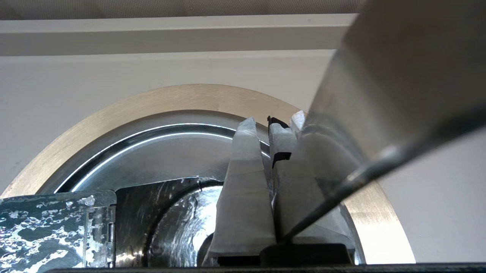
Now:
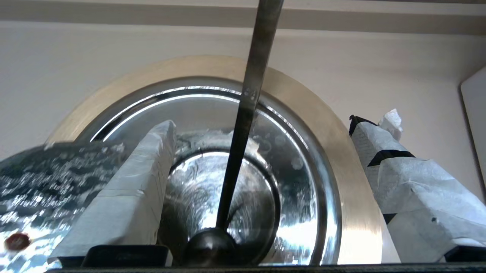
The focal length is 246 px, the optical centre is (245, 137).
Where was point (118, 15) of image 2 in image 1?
[96, 47]
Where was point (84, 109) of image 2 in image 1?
[53, 152]
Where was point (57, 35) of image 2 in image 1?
[31, 69]
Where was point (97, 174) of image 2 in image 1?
[56, 238]
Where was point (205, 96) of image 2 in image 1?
[190, 133]
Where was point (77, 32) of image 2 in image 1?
[53, 66]
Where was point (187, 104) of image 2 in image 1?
[170, 143]
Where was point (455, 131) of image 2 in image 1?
out of view
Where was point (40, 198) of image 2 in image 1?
out of view
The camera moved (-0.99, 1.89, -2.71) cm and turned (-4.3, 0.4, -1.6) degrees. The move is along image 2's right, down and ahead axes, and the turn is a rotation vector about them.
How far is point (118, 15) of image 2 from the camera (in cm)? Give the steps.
Same point in image 1: (96, 47)
Lens distortion: small
Corrected for the turn = (96, 47) rotated by (4.3, -0.4, 1.6) degrees = (92, 21)
Disparity in x = 92 − 118 = -26 px
Pixels from centre = 92 − 245 = -153 px
Depth = (focal length × move right − pixels from centre × move ahead) / disparity = (246 × (-0.99) − (-153) × (-2.71)) / (-26) = (-243.54 − 414.63) / (-26) = -658.17 / (-26) = 25.3 cm
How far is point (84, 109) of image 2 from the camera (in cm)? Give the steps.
Same point in image 1: (53, 152)
Lens distortion: small
Corrected for the turn = (53, 152) rotated by (4.3, -0.4, 1.6) degrees = (50, 128)
Disparity in x = 50 − 84 = -34 px
Pixels from centre = 50 − 245 = -195 px
Depth = (focal length × move right − pixels from centre × move ahead) / disparity = (246 × (-0.99) − (-195) × (-2.71)) / (-34) = (-243.54 − 528.45) / (-34) = -771.99 / (-34) = 22.7 cm
